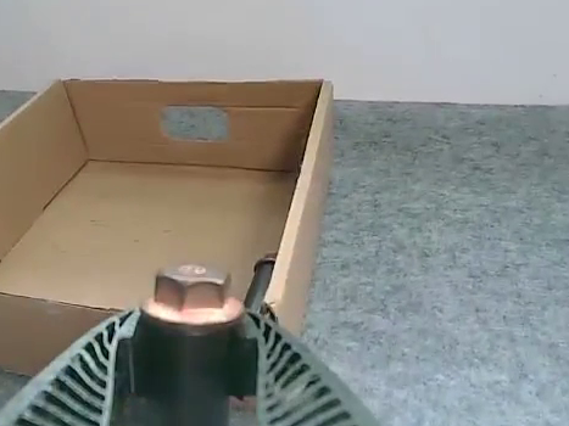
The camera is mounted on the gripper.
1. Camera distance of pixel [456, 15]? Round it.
0.40 metres.
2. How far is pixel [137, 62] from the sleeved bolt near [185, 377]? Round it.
0.41 metres.
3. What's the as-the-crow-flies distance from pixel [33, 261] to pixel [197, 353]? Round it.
0.24 metres.
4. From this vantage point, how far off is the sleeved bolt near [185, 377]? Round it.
0.11 metres.
